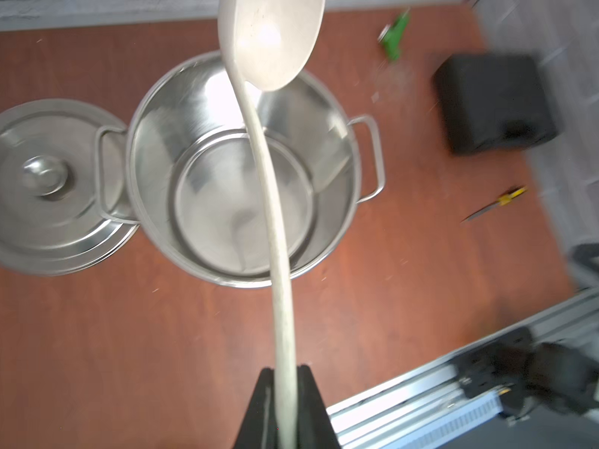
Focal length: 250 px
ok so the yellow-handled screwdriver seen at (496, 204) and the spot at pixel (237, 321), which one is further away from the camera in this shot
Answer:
yellow-handled screwdriver seen at (496, 204)
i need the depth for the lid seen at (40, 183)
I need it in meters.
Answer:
0.362
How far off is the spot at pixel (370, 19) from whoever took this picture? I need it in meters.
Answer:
0.563
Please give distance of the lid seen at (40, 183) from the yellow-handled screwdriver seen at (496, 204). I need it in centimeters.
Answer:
84.6
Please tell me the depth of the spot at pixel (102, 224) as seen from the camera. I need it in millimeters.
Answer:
377
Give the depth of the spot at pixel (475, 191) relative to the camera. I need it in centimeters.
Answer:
56.3
